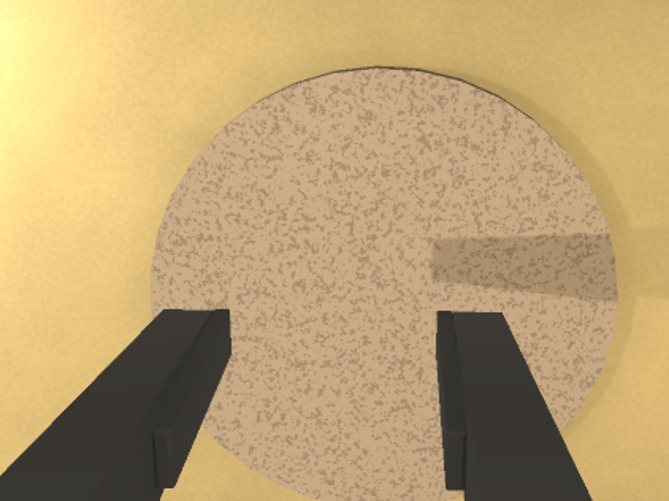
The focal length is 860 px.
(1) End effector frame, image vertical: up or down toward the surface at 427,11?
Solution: Up.
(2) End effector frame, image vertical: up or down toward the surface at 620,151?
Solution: Up.
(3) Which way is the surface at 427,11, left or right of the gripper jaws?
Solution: Right.
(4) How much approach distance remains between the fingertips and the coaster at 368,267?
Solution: 3.3 cm.
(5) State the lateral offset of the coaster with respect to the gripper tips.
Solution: 0.4 cm to the right.
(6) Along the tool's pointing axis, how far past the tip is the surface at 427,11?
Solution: 3.9 cm.
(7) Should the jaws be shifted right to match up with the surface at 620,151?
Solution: Yep.
